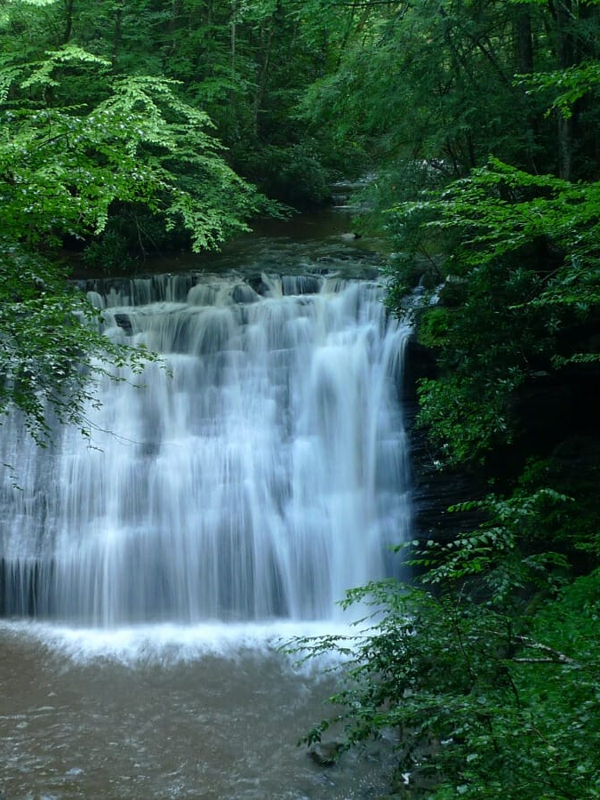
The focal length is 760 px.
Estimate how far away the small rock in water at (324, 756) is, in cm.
735.9
